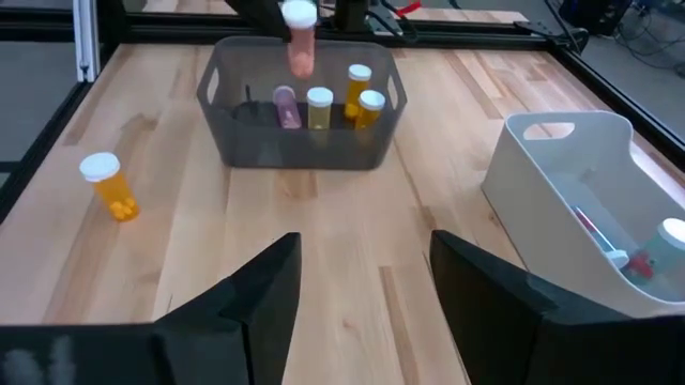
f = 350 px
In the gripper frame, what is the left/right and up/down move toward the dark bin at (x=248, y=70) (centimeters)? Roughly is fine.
left 12; up 4
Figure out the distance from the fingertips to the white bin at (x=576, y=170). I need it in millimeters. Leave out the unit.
369
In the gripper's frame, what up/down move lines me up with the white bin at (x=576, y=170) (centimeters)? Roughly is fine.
down 6
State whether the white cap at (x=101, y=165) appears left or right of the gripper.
left
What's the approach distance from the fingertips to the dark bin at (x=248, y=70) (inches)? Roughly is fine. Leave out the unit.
13
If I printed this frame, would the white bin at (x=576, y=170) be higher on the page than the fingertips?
yes
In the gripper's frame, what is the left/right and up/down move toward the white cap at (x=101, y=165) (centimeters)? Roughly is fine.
left 20; down 2
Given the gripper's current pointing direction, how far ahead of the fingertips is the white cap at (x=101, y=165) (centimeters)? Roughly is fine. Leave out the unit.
16
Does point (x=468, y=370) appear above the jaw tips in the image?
no
